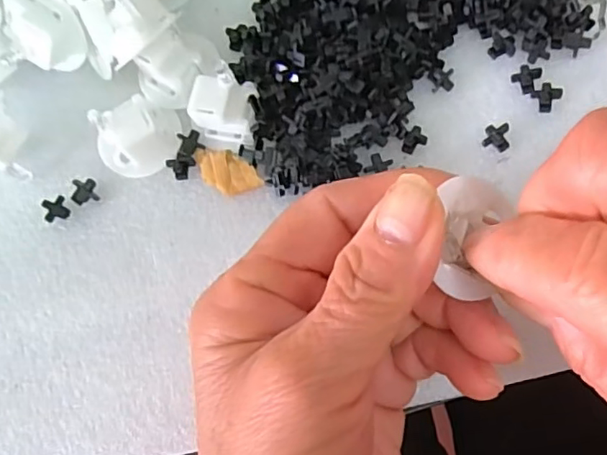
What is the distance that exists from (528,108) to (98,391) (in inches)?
7.50

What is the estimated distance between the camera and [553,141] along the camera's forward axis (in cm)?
20.8

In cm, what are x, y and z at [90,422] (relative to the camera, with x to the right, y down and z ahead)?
(-7.6, 7.2, 21.3)

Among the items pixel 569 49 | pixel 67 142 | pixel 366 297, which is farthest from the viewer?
pixel 67 142

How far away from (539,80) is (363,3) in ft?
0.236

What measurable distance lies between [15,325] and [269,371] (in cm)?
13.8

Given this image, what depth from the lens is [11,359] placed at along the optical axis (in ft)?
0.740

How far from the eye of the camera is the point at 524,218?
12.8 centimetres

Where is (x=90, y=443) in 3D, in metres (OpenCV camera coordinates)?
(-0.076, 0.079, 0.210)

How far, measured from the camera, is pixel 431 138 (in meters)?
0.218

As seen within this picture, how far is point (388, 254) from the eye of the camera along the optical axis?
138 millimetres

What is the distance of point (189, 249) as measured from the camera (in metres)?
0.226

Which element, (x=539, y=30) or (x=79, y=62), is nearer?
(x=539, y=30)

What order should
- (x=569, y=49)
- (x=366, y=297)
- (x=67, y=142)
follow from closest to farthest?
(x=366, y=297) → (x=569, y=49) → (x=67, y=142)

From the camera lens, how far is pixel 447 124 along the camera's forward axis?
0.219 metres

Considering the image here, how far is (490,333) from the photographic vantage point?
14.3 cm

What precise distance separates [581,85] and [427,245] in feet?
0.388

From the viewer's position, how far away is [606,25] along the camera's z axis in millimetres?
216

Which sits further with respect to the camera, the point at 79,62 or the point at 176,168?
the point at 79,62

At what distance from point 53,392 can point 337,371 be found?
0.446 ft

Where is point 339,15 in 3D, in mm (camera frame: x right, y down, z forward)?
(15, -77, 227)

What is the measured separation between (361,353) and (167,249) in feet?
0.382

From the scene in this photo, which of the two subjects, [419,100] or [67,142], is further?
[67,142]
